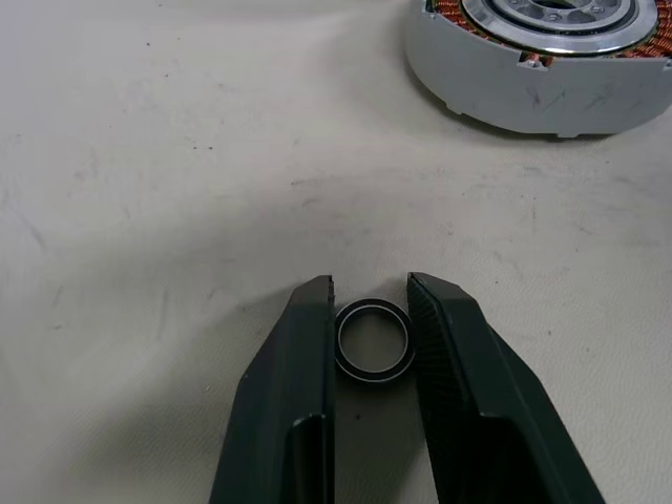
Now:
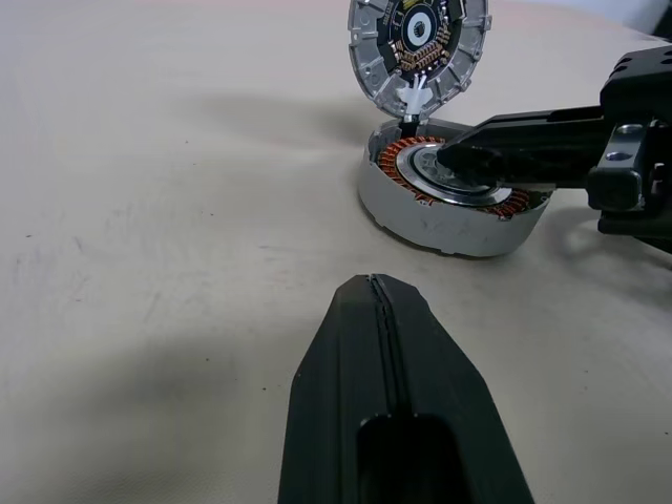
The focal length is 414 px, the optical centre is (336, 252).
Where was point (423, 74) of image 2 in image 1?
out of view
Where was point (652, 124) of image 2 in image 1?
out of view
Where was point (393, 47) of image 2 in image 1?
out of view
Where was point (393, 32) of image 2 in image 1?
out of view
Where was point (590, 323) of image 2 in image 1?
out of view
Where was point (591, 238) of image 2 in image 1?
out of view
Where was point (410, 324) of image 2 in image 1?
on the gripper
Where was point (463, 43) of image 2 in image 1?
out of view
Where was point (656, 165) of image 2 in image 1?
out of view
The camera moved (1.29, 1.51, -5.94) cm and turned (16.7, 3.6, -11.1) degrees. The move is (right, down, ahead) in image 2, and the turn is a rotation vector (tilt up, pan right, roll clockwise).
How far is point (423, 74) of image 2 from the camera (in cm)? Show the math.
In image 1: out of view, so can't triangulate
Estimated depth: about 22.9 cm
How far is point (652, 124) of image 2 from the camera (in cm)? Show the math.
In image 1: out of view, so can't triangulate
Estimated depth: about 13.6 cm
